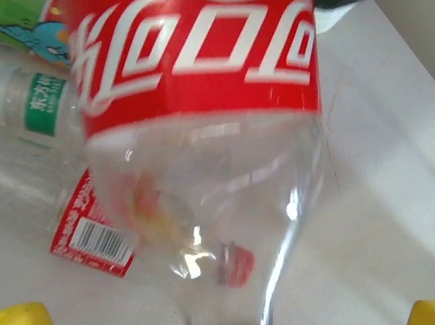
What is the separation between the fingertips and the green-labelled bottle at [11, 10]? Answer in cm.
around 25.1cm
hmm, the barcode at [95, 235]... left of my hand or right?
left
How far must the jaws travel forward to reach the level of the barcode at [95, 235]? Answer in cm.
around 9.7cm
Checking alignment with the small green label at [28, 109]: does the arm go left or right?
left
